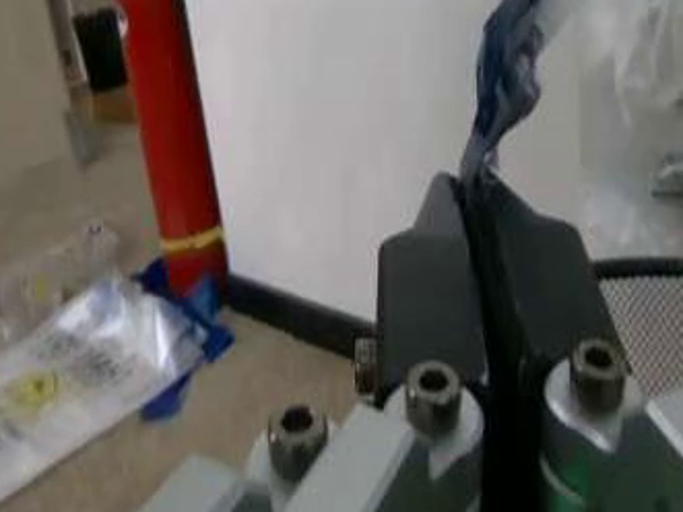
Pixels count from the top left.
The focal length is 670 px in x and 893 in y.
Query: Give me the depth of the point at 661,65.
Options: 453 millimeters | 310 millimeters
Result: 453 millimeters
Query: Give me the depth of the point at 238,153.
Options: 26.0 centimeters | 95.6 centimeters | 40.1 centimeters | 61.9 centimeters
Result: 95.6 centimeters
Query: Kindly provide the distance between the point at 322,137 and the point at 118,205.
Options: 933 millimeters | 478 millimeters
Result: 933 millimeters
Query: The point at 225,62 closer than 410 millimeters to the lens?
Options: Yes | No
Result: No
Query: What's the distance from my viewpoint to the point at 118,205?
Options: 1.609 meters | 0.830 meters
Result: 1.609 meters
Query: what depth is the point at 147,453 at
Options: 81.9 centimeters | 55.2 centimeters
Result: 81.9 centimeters
